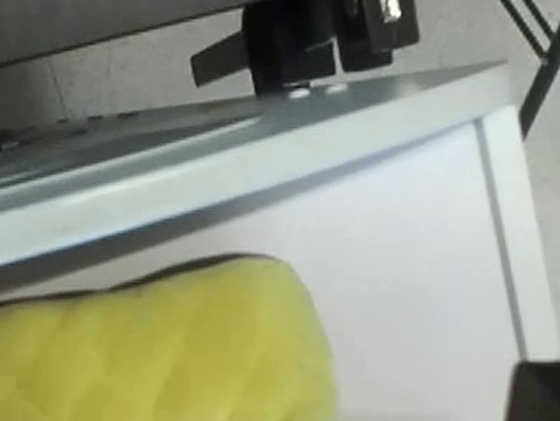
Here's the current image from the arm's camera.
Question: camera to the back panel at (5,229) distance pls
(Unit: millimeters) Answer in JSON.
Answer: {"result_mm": 195}

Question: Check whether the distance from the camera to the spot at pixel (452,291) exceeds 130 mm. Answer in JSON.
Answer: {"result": true}

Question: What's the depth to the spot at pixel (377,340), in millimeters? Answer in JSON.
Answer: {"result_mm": 273}

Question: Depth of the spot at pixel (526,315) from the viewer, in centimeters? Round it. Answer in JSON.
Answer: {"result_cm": 28}

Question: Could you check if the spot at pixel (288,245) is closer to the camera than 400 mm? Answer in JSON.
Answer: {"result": true}

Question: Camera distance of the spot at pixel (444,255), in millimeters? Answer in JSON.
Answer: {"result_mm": 276}

